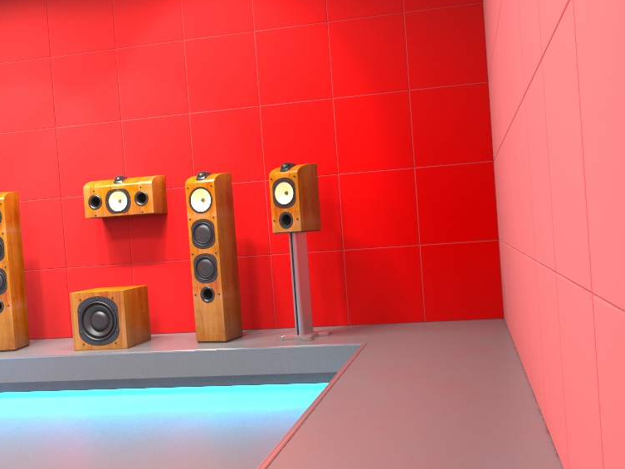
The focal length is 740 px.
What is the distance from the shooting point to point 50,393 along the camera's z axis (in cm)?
455

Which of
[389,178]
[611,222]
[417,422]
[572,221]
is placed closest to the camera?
[611,222]

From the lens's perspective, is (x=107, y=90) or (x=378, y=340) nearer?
(x=378, y=340)

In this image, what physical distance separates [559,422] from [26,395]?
3657 mm

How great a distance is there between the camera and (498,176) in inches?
164

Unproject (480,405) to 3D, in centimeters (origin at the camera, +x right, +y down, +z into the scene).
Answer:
(58, 59, 252)

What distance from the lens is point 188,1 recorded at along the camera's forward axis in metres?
5.03

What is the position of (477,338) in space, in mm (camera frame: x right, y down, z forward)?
(890, 559, 3949)

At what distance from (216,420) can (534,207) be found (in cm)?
209

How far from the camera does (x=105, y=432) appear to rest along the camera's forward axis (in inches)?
138

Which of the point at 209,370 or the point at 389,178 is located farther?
the point at 389,178

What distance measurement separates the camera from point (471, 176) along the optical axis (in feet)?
15.3

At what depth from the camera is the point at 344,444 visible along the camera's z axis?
2175 millimetres

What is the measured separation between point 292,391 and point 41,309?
7.27 ft

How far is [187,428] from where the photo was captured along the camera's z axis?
347 cm

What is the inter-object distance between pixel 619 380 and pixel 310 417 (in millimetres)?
1613

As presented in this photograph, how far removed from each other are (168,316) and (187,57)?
5.85ft

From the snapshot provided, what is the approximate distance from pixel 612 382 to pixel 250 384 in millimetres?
3456

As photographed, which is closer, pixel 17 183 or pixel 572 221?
pixel 572 221

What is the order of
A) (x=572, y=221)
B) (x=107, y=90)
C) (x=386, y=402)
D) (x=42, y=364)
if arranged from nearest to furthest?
(x=572, y=221) < (x=386, y=402) < (x=42, y=364) < (x=107, y=90)

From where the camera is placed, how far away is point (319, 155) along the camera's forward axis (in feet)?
16.0

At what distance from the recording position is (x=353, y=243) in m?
4.83

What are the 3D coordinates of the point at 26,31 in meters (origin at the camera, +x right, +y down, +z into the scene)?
(-2.04, -1.44, 5.29)
